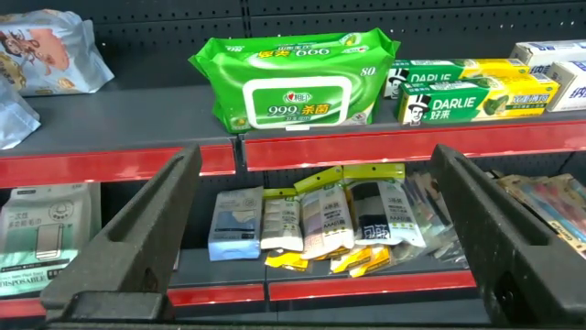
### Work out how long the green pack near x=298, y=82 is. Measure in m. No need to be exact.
0.19

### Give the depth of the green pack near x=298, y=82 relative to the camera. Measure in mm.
312

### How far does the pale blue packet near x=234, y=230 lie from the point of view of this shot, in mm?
722

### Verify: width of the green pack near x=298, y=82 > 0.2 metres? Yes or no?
no

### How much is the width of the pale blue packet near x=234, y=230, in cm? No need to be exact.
12

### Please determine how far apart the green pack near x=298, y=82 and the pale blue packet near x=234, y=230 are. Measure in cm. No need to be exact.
50

